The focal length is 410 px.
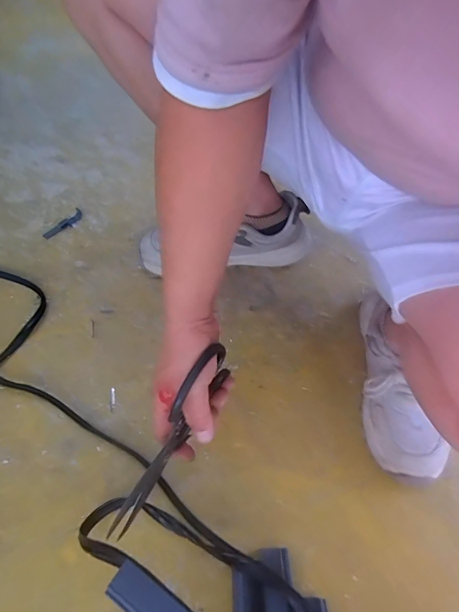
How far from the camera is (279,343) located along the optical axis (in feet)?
1.967

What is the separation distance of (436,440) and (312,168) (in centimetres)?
34.1

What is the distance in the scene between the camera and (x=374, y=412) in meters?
0.520

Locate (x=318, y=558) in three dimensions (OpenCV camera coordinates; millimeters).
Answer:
(97, 279, 459)

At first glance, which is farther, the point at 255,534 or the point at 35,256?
the point at 35,256

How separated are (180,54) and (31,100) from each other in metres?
0.693

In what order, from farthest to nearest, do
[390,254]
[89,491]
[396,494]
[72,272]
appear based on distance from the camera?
[72,272] → [396,494] → [89,491] → [390,254]

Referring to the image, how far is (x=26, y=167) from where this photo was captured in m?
0.748

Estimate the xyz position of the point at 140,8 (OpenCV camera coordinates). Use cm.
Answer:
(-9.3, -30.6, 43.0)

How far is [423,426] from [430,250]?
264 mm

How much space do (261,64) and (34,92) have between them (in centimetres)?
74.1

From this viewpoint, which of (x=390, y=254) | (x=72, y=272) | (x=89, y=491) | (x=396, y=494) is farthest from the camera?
(x=72, y=272)

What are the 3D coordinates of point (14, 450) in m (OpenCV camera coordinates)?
(-0.263, 0.177, 0.474)

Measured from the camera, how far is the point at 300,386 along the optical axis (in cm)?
57.0

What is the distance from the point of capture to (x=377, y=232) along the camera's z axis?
42.0 centimetres

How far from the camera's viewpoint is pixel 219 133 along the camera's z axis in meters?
0.335

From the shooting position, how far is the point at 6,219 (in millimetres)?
667

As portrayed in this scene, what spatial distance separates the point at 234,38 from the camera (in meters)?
0.276

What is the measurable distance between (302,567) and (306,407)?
185 millimetres

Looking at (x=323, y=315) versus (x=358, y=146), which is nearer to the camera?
(x=358, y=146)

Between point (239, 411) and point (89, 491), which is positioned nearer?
point (89, 491)

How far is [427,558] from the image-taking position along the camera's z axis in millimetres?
480

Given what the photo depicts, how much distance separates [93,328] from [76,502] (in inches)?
9.00
